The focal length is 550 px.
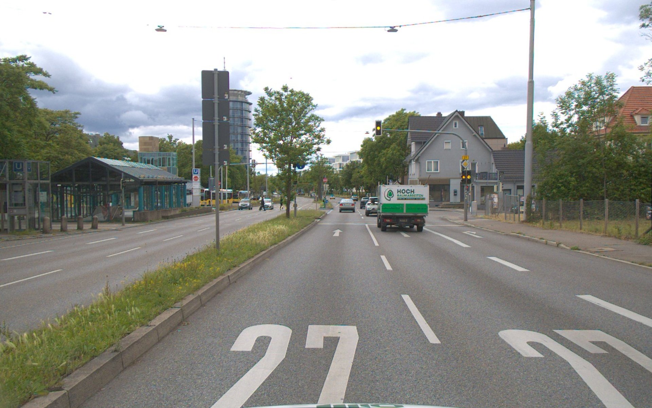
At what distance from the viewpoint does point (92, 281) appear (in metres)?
11.0

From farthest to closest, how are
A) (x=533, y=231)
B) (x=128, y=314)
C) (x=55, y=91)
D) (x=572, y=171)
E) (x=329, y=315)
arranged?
(x=55, y=91), (x=572, y=171), (x=533, y=231), (x=329, y=315), (x=128, y=314)

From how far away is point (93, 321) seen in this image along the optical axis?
5.98m

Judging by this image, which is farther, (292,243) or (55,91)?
(55,91)

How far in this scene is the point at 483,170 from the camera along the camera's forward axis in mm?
71427

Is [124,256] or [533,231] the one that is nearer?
[124,256]

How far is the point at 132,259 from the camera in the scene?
1507 centimetres

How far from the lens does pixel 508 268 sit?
12457 mm

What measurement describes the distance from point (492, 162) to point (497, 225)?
43352 mm

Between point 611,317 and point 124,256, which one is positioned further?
point 124,256

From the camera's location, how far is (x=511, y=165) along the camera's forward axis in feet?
226

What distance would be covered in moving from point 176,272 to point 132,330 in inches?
143

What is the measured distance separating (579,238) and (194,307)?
16584mm

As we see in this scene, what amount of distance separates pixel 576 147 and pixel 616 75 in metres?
4.16

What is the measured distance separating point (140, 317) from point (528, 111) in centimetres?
2739

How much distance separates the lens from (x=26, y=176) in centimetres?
2658

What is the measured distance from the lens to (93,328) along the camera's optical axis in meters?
5.64

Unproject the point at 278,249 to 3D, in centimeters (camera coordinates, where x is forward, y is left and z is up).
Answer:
(1599, 153, -135)

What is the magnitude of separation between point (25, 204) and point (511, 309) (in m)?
25.7

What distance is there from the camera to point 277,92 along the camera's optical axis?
30.0 m

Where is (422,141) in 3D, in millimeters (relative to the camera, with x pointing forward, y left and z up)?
(74331, -12304, 7680)

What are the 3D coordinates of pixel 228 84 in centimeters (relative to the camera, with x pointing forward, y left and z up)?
(1222, 229, 246)

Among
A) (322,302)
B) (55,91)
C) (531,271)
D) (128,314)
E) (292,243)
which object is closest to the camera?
(128,314)
